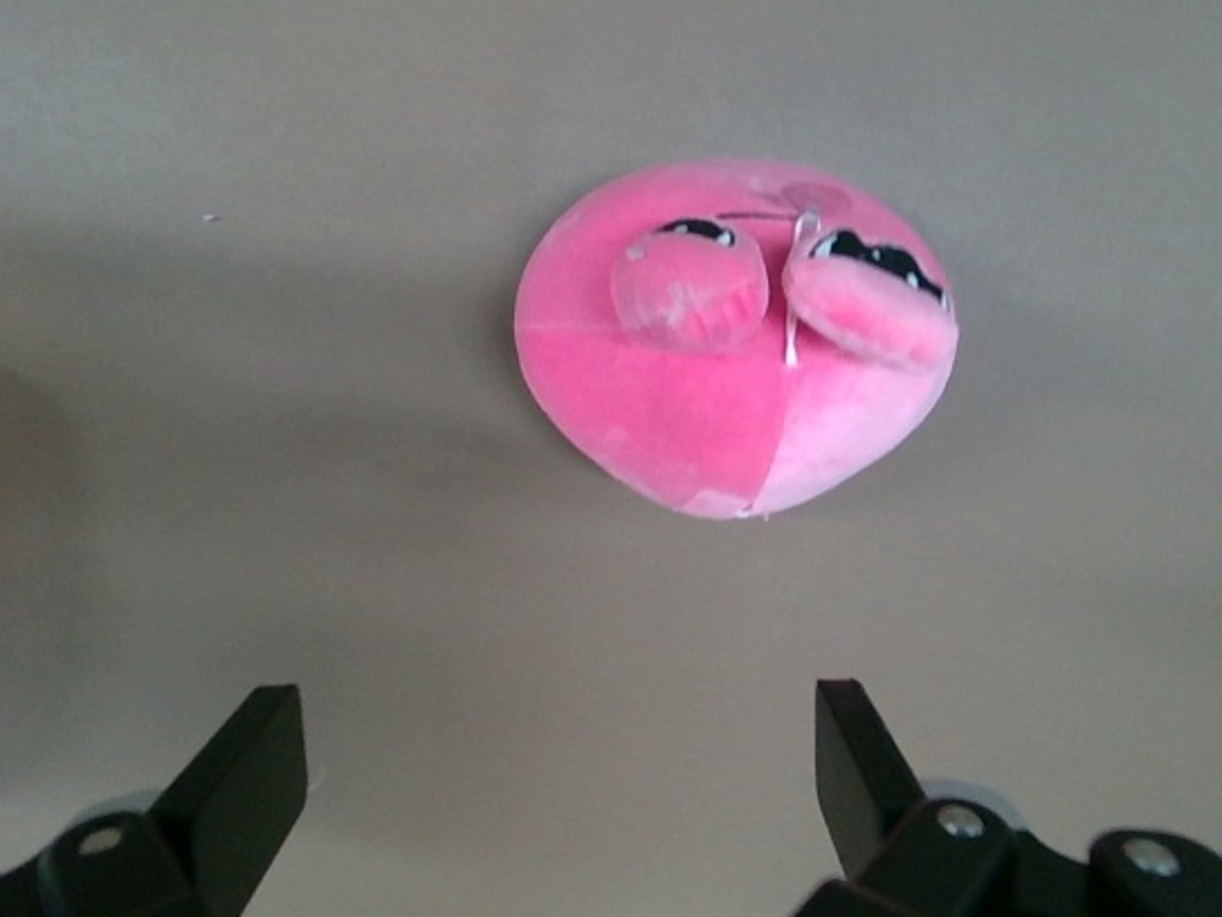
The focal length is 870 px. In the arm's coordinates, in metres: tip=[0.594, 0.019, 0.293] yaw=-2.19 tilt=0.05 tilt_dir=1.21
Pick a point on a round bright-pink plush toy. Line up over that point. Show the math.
Round bright-pink plush toy: pixel (735, 327)
Where the gripper would land: (612, 461)
Offset right in the image ≈ 0.043 m
Offset up in the image ≈ 0.062 m
Image right, in the arm's axes = (cos(yaw), sin(yaw)) = (cos(-2.19), sin(-2.19)) = (-0.580, -0.814)
Image up, in the arm's axes = (-sin(yaw), cos(yaw)) = (0.814, -0.580)
Move = offset right × image right + offset up × image up = 0.043 × (-0.580, -0.814) + 0.062 × (0.814, -0.580) = (0.026, -0.071) m
New position = tip + move = (0.594, 0.019) + (0.026, -0.071) = (0.620, -0.052) m
Distance to move = √(0.026² + (-0.071)²) = 0.076 m
Lined up already (within 0.02 m)? 0.076 ≥ 0.02, so no
